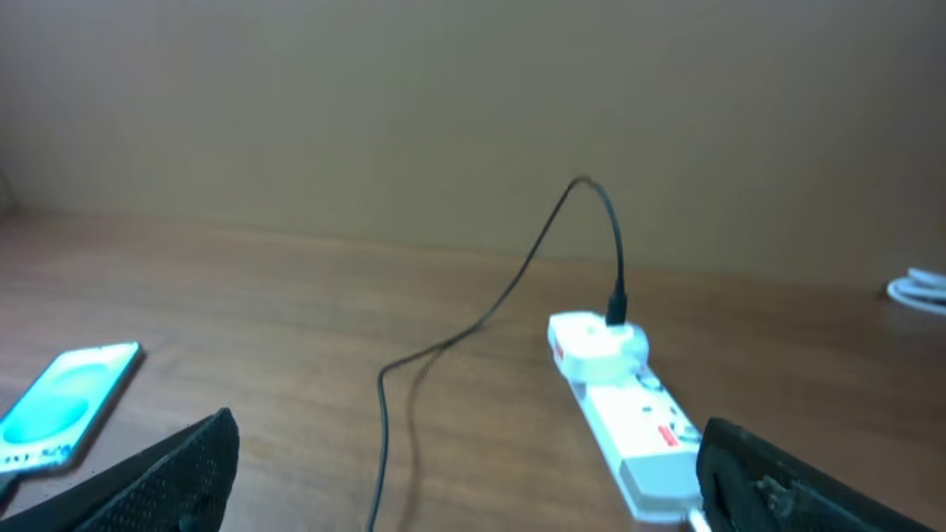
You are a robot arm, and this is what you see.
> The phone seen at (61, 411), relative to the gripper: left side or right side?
Left.
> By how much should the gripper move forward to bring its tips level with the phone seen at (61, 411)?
20.7cm.
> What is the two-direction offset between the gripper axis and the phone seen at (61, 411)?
31.0cm to the left / 18.0cm down.
